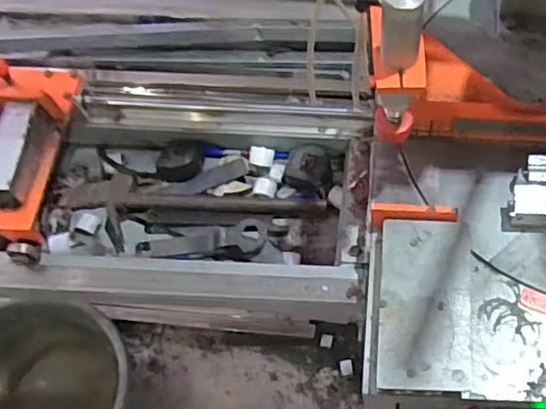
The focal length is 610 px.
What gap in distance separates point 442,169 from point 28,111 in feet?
1.786

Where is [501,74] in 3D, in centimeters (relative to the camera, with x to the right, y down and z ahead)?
(33.3, -18.9, 84.8)

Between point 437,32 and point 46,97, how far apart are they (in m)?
0.551

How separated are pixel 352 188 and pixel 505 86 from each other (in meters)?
0.265

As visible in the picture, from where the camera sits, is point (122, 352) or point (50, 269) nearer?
point (50, 269)

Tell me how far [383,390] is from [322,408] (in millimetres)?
728

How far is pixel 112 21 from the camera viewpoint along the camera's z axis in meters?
1.824

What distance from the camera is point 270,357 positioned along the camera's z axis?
141.1 cm

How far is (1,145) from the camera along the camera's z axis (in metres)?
0.865

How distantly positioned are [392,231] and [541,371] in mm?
238

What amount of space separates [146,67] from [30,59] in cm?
29.1

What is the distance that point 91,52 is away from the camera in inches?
71.40

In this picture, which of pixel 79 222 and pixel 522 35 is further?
pixel 79 222

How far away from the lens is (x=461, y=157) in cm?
78.8

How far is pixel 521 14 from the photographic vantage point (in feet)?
2.850

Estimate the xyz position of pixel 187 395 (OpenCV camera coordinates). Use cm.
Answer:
(-17.7, 42.5, 140.5)

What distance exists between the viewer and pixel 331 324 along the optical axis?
138.1 centimetres

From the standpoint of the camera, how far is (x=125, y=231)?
3.109 ft

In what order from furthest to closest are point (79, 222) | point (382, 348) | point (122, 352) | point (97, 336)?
point (97, 336) → point (122, 352) → point (79, 222) → point (382, 348)

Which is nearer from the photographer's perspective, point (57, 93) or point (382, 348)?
point (382, 348)

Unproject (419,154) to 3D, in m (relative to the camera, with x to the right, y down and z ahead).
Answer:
(0.199, -0.066, 0.800)

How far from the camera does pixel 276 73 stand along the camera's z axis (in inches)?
65.65

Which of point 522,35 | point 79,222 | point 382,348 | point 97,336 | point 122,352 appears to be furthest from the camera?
point 97,336
